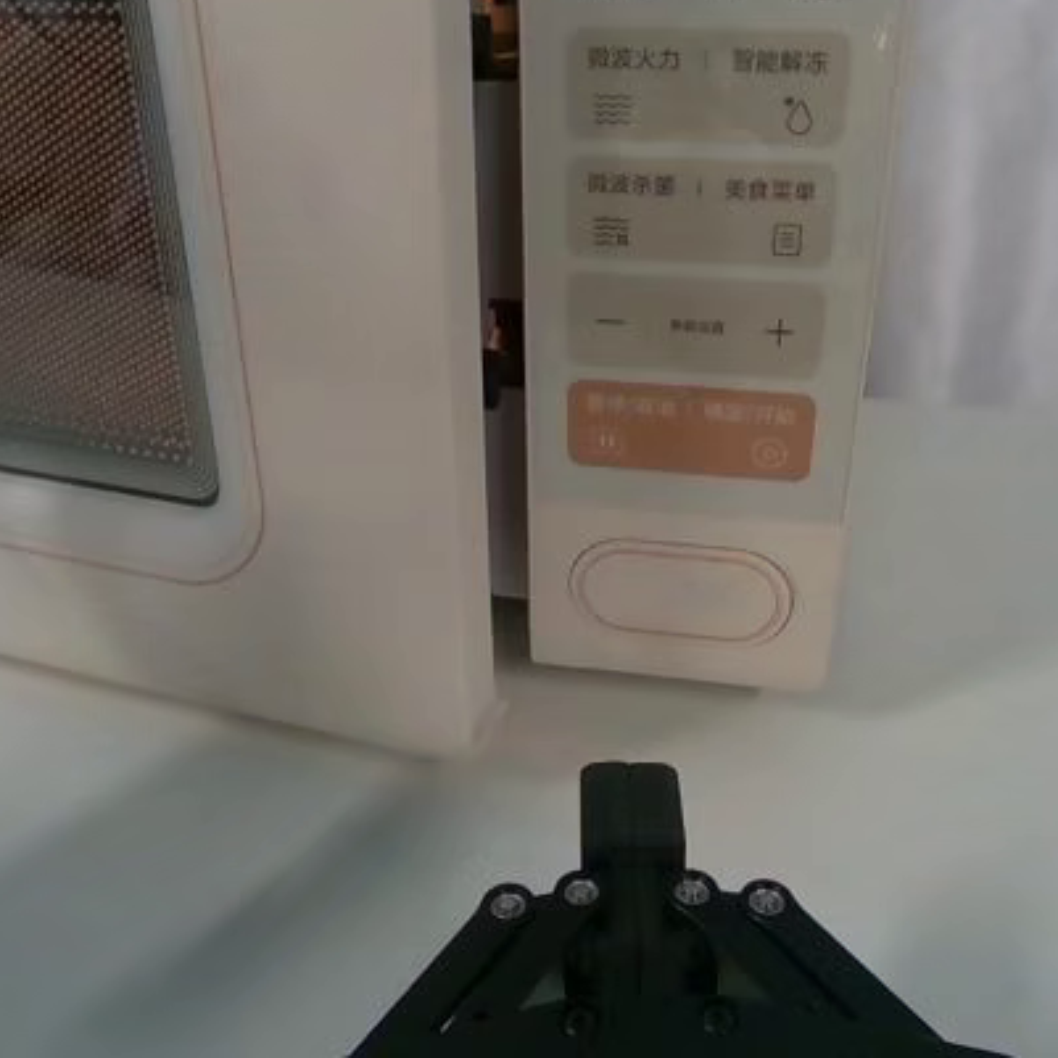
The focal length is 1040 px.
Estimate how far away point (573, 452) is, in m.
0.26
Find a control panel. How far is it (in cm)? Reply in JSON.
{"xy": [697, 188], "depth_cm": 22.4}
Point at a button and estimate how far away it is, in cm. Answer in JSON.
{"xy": [682, 592], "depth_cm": 26.8}
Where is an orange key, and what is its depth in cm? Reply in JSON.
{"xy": [697, 434], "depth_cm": 24.8}
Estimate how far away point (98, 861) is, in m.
0.24
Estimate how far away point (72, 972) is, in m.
0.21
